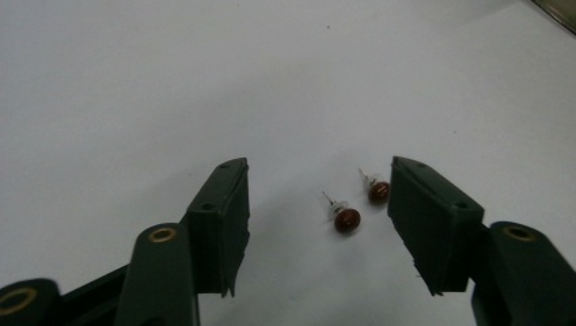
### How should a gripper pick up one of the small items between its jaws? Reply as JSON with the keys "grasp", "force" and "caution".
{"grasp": "close the jaws on the rounded head", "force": "light", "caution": "avoid bending the thin pin"}

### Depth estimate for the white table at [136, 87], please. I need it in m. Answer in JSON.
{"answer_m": 0.159}

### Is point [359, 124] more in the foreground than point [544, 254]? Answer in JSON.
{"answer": false}

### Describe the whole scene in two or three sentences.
Two small, round, dark reddish-brown items with thin pins, which look like stud earrings, lie on a plain white surface. The dark jaws of a gripper reach in from the bottom of the view, one on each side. Part of another object with a metallic look is just visible in the top right corner.

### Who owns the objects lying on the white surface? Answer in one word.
Unknown

